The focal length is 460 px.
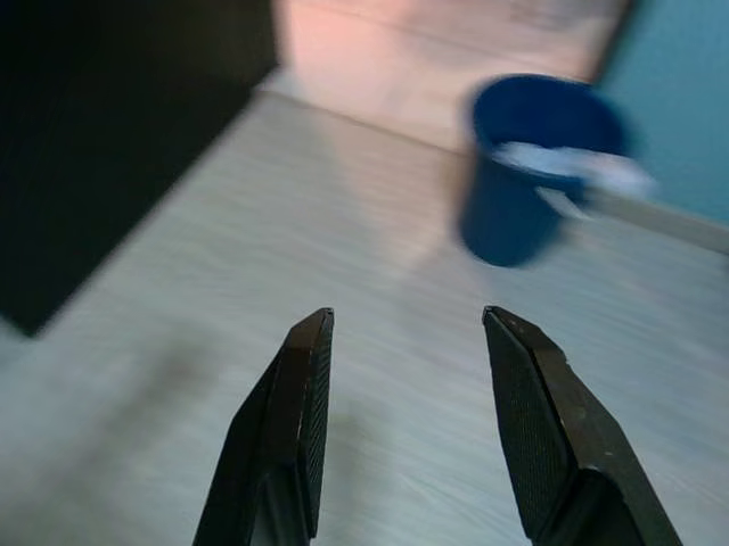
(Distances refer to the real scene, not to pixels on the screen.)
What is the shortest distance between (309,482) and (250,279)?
857mm

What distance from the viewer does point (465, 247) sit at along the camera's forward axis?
0.952 m

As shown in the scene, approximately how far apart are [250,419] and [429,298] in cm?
82.6

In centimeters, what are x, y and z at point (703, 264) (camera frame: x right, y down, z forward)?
(69.1, -0.5, 94.4)

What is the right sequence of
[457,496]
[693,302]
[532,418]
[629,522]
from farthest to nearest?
[693,302], [457,496], [532,418], [629,522]

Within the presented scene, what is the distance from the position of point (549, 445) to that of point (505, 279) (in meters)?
0.883

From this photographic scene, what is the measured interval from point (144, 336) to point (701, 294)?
105.7 centimetres

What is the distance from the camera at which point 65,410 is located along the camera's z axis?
797mm

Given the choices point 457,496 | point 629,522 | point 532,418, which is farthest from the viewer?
point 457,496

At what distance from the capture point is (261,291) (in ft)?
2.898

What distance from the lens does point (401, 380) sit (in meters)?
0.793

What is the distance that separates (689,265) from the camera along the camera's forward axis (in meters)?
0.944

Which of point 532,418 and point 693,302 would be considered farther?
point 693,302

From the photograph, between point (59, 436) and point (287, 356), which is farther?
point (59, 436)

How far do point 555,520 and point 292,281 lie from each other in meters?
0.844

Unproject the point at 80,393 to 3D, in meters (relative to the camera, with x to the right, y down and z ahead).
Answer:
(-0.492, 0.219, 0.804)

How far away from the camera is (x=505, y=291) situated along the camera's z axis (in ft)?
2.960

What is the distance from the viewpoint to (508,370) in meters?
0.094

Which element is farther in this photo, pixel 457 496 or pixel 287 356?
pixel 457 496

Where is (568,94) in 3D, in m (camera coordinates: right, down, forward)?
(0.376, -0.316, 0.851)

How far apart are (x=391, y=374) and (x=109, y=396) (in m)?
0.486

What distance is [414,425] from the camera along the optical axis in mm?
754

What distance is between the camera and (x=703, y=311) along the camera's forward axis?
0.881 meters
